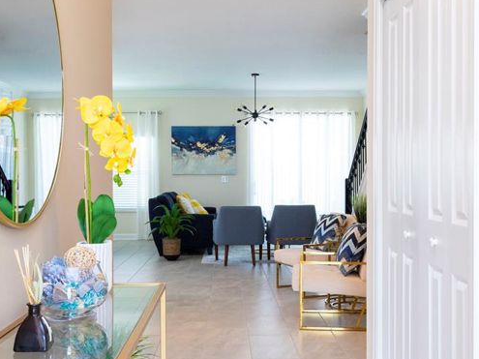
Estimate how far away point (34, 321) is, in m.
1.335
